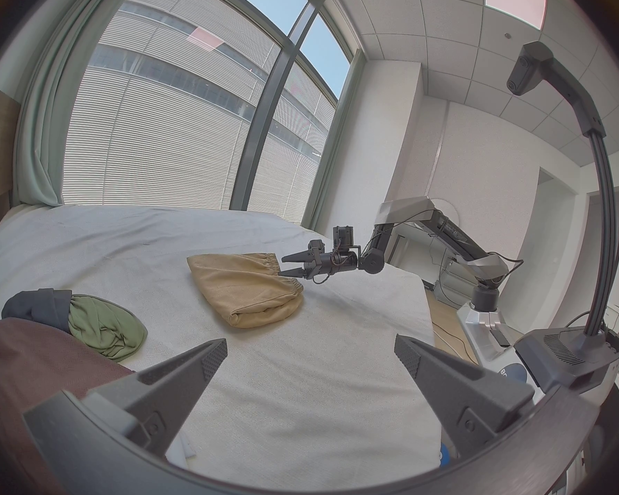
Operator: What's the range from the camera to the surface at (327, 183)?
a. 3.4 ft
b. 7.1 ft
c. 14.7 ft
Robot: b
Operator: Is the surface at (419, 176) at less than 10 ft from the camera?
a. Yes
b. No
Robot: a
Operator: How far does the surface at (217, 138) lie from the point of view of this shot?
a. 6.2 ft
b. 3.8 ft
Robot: b
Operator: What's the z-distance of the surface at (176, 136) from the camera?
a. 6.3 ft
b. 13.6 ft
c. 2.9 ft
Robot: c
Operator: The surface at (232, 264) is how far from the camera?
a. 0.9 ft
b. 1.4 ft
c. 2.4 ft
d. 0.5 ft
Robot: b
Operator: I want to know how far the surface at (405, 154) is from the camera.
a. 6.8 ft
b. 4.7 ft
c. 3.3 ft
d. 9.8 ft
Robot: a
